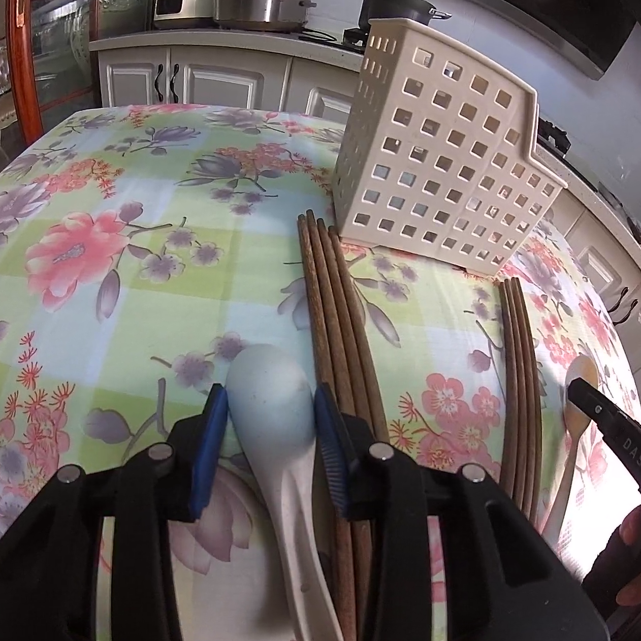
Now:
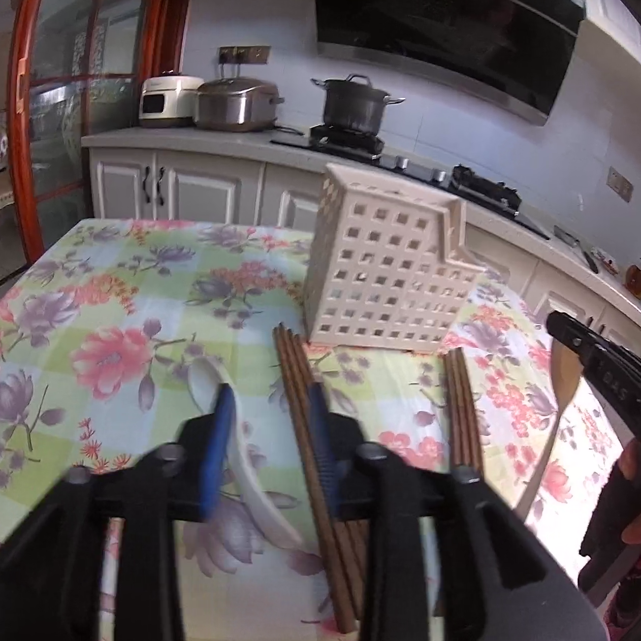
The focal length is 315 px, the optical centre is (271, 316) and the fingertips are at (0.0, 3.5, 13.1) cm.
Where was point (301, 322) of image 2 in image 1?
[329, 212]
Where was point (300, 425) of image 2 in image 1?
[323, 351]
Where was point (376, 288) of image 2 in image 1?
[437, 173]
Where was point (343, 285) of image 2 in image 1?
[392, 161]
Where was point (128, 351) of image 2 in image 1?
[95, 242]
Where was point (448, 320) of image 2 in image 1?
[514, 239]
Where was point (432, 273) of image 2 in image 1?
[509, 170]
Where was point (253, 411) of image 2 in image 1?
[254, 325]
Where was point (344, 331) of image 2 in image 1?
[386, 227]
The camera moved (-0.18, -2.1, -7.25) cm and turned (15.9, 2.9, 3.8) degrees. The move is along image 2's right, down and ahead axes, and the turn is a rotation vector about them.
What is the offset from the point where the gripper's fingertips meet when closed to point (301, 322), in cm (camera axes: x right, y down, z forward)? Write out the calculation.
In image 1: (329, 212)
Lens distortion: too large to triangulate
Estimated depth ≈ 31.1 cm
Right of the camera = (x − centre x) × depth ÷ focal length = (301 − 271) × 31.1 ÷ 315 = 3.0 cm
Down from the camera = (y − centre y) × depth ÷ focal length = (322 − 316) × 31.1 ÷ 315 = 0.6 cm
Offset = (right, down, depth) − fingertips = (3.0, 0.6, 31.1) − (0.0, 3.5, 13.1) = (3.0, -2.9, 18.0) cm
Would closing now pinch that exact spot? no
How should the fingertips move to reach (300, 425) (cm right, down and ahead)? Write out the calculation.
In image 1: (323, 351)
Lens distortion: too large to triangulate
Estimated depth ≈ 21.0 cm
Right of the camera ≈ 2.1 cm
Down from the camera ≈ 7.6 cm
Offset = (right, down, depth) − fingertips = (2.1, 7.6, 21.0) − (0.0, 3.5, 13.1) = (2.1, 4.1, 7.9) cm
Would closing now pinch that exact spot? no
